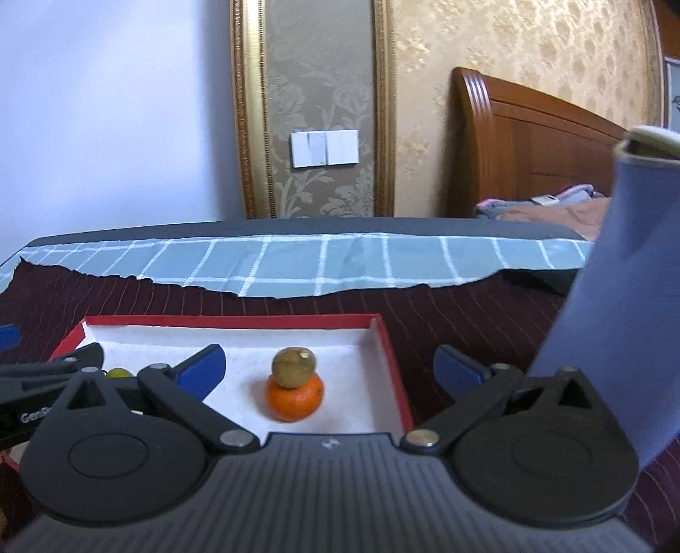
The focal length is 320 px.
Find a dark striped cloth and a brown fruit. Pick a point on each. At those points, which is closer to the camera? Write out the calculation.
Dark striped cloth: at (494, 319), depth ≈ 30.8 cm
Brown fruit: at (293, 365), depth ≈ 19.9 cm
Comparison: 19.9 < 30.8
Answer: brown fruit
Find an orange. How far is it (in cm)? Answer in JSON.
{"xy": [291, 404], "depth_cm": 20.6}
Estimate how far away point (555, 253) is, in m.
0.427
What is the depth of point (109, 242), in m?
0.532
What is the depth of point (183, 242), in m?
0.498
